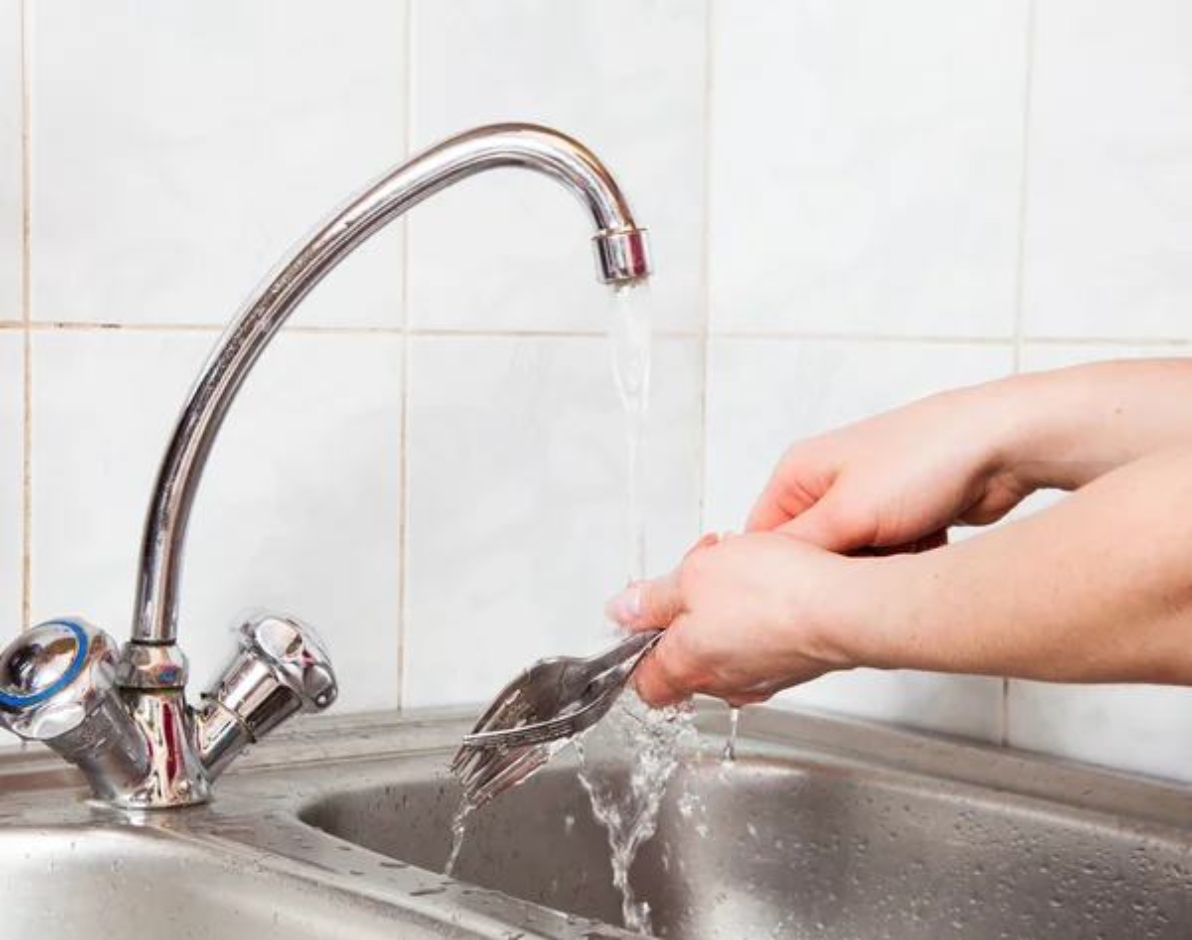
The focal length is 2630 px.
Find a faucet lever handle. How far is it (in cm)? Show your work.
Position in the image: (265, 686)
Opposite edges: (203, 762), (312, 628)
Span in the image = sqrt((312 - 203)^2 + (762 - 628)^2) = 173 px
Actual span ≈ 7.6 cm
Distance = focal length * actual span / span in the image = 2630 * 7.6 / 173 = 115.5 cm
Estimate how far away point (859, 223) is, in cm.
135.1
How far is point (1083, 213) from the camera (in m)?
1.237
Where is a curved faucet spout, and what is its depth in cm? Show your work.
Position in the image: (289, 295)
Opposite edges: (122, 680), (555, 132)
Span in the image = sqrt((555 - 122)^2 + (680 - 132)^2) = 698 px
Actual span ≈ 29.8 cm
Distance = focal length * actual span / span in the image = 2630 * 29.8 / 698 = 112.3 cm
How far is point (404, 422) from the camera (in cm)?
131.6
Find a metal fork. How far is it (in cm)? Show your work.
Position in the image: (543, 716)
Opposite edges: (459, 782), (660, 630)
Span in the image = sqrt((660 - 459)^2 + (782 - 630)^2) = 252 px
Actual span ≈ 10.0 cm
Distance = focal length * actual span / span in the image = 2630 * 10.0 / 252 = 104.4 cm
